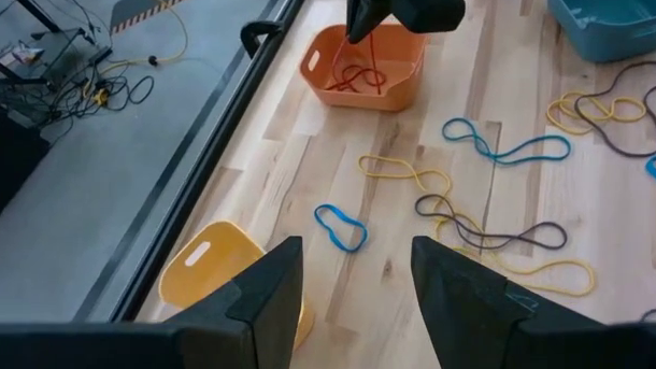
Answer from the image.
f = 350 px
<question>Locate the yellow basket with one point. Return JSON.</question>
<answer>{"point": [211, 272]}</answer>
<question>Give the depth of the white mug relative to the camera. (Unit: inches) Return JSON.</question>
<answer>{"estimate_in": null}</answer>
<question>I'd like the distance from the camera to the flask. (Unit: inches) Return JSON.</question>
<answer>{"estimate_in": null}</answer>
